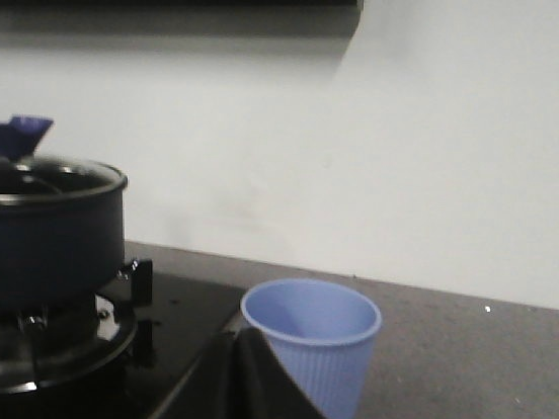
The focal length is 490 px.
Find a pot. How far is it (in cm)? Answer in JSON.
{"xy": [17, 230], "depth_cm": 34.2}
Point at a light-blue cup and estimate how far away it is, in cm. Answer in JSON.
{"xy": [319, 324], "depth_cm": 33.8}
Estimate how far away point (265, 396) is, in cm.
7.6
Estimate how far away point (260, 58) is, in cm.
57.5
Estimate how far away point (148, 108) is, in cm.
63.5
